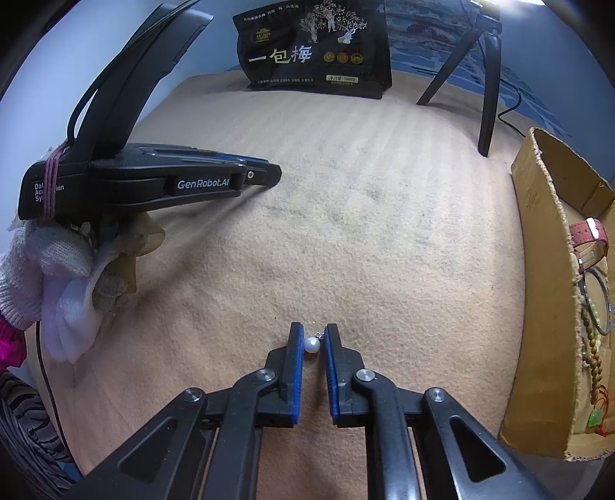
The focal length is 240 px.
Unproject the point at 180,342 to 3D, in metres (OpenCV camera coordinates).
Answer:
(-0.087, 0.051, 0.137)

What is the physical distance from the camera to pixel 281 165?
0.656 feet

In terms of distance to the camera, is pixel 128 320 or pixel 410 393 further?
pixel 128 320

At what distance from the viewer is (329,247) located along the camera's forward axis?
15.4cm

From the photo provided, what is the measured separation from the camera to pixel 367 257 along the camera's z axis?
147 millimetres

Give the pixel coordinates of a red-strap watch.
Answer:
(590, 235)

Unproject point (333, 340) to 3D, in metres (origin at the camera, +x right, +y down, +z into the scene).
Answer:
(0.011, 0.034, 0.104)

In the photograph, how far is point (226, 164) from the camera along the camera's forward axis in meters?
0.11

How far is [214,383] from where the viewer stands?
123 mm

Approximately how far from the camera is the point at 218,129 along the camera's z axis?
10.19 inches

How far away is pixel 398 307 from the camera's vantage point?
12.9 cm

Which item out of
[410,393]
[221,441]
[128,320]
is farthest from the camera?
[128,320]

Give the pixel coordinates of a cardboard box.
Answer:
(546, 292)

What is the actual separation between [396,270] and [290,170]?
12.5cm

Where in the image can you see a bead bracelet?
[590,346]

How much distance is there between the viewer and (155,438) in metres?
0.04

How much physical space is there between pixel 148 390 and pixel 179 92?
0.62 meters

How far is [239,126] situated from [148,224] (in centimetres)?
20.5

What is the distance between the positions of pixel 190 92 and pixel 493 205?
1.974 ft
